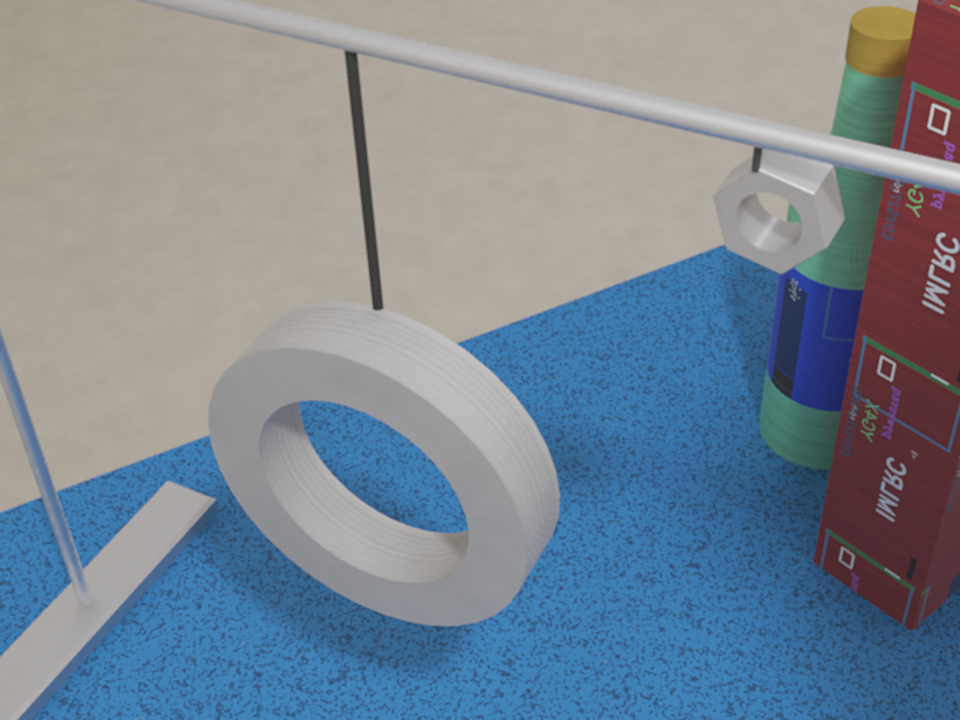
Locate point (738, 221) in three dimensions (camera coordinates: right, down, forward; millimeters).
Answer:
(62, -33, 331)

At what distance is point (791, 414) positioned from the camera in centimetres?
68.2

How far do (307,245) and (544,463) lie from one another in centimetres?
195.3

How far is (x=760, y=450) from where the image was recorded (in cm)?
70.7

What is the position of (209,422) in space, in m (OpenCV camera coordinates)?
(-0.088, 0.020, 0.447)

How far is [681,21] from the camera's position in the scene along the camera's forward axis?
2.886 meters

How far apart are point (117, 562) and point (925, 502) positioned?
36.6 cm

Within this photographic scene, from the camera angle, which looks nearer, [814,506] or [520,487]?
[520,487]

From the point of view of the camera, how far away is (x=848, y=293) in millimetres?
622

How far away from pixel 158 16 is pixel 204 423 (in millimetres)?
1324

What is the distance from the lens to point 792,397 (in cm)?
67.5

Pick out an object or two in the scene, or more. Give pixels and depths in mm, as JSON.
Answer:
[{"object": "nut", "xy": [768, 231], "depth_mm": 337}]

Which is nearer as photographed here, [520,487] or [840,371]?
[520,487]

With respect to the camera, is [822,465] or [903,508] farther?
[822,465]

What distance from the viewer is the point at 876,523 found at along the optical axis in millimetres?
601

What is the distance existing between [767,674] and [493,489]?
25.7cm

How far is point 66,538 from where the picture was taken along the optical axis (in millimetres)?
602

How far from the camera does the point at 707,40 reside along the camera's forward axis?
2.820 metres
